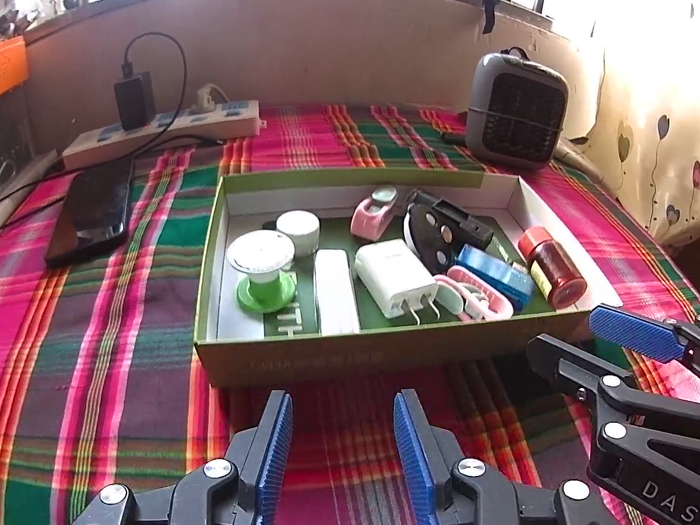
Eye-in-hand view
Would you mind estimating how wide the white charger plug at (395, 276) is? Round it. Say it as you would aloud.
three centimetres
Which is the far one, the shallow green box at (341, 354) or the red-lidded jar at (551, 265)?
the red-lidded jar
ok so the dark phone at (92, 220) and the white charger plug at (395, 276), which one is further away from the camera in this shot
the dark phone
